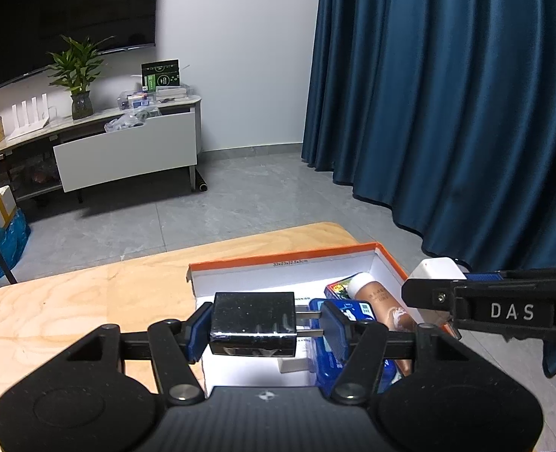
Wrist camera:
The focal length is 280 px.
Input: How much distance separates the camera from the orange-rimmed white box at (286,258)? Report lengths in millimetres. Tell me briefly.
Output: The camera is 296 millimetres from the orange-rimmed white box at (286,258).
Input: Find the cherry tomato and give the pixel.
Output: This photo doesn't show any cherry tomato.
